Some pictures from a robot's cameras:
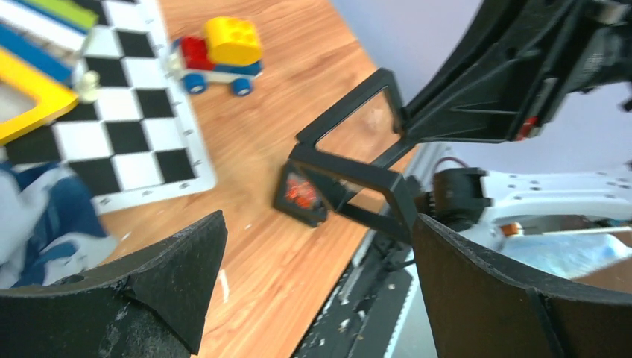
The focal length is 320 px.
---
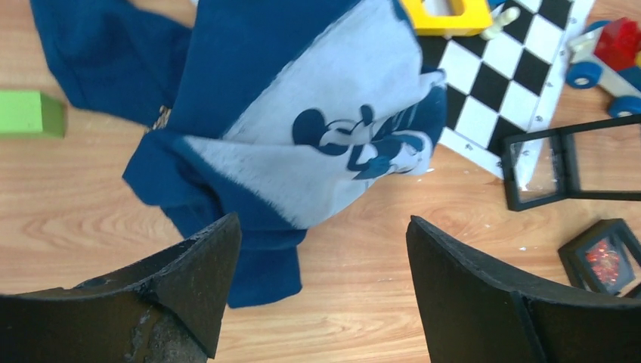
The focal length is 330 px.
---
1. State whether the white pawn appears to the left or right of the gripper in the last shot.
right
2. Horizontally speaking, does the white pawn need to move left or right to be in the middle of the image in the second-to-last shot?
right
